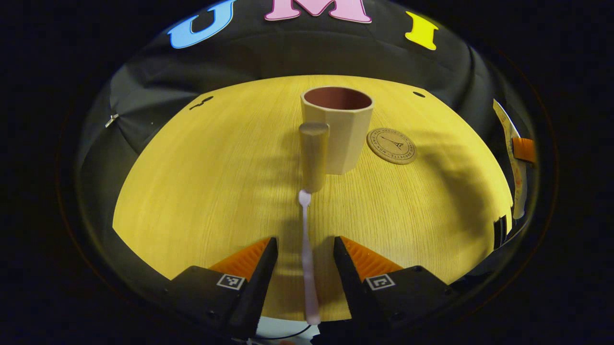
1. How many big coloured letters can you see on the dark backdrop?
Three
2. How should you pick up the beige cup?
Grip it gently by its handle or sides and keep it upright so it doesn't tip over.
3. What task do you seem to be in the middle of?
Tabletop manipulation, perhaps moving the cup
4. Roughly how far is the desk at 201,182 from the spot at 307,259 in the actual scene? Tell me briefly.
Straight line: 19.8 centimetres.
